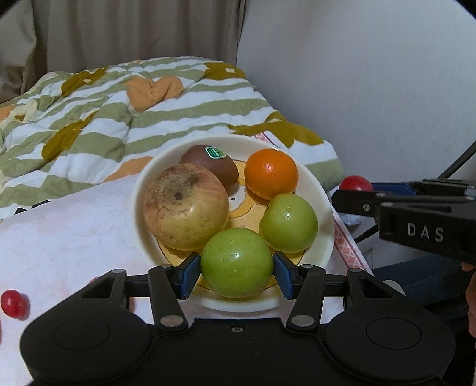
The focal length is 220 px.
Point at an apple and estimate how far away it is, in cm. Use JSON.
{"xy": [237, 259], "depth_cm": 12.9}
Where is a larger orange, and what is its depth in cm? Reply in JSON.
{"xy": [271, 173], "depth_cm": 21.9}
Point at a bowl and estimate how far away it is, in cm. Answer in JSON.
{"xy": [247, 208], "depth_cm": 23.8}
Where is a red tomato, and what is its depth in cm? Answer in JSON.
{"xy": [352, 183], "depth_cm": 15.9}
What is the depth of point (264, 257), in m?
0.135
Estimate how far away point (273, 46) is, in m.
0.788
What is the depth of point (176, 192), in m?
0.164
